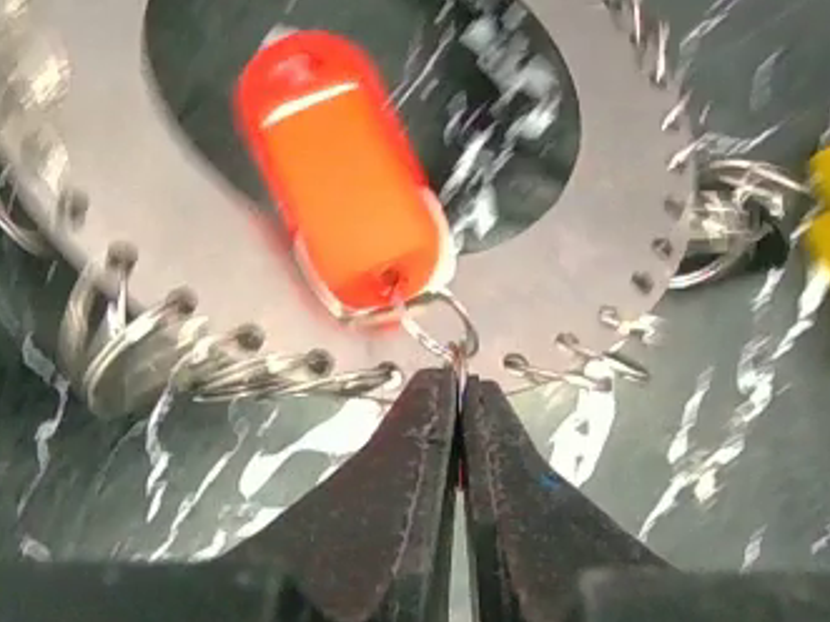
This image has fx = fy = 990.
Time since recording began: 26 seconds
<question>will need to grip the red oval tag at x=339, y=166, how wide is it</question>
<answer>2.9 cm</answer>
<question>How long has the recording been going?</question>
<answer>The recording has been going for 26 seconds.</answer>
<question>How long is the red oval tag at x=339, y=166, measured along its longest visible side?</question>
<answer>5.6 cm</answer>
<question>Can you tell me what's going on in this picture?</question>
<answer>A dark two-fingered gripper holds the metal ring of a bright red-orange tag above a flat grey ring-shaped plate with holes and metal rings along its edge, on a dark green surface with white marbling.</answer>
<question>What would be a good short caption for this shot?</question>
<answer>Gripper holding a red-orange key tag</answer>
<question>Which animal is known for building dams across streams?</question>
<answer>Beavers are known for building dams across streams.</answer>
